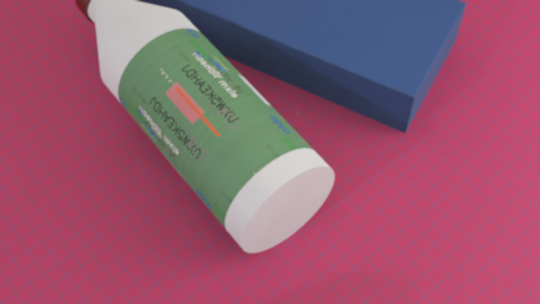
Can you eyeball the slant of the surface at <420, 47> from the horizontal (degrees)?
0°
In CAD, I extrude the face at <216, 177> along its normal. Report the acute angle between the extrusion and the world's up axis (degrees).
51°
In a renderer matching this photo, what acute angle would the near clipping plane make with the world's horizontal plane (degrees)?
33°
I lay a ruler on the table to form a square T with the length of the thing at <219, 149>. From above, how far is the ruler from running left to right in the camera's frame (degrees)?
37°
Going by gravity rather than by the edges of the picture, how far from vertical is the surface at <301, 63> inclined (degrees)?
0°
